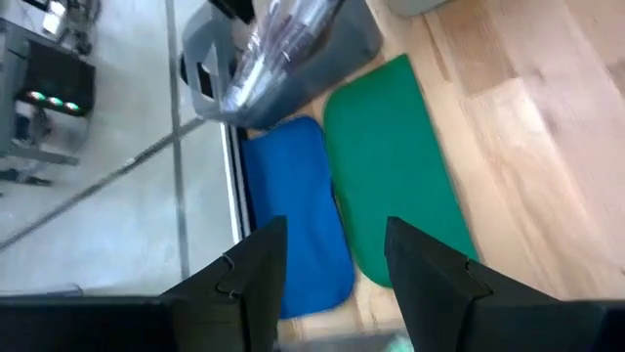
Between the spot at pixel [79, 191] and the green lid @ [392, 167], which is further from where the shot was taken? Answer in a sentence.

As for the green lid @ [392, 167] and the spot at pixel [79, 191], the farther away is the spot at pixel [79, 191].

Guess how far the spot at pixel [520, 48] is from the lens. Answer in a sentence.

From the lens, the spot at pixel [520, 48] is about 24.1 cm away.

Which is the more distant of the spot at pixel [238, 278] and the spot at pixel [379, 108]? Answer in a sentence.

Measured from the camera, the farther of the spot at pixel [238, 278] and the spot at pixel [379, 108] is the spot at pixel [379, 108].

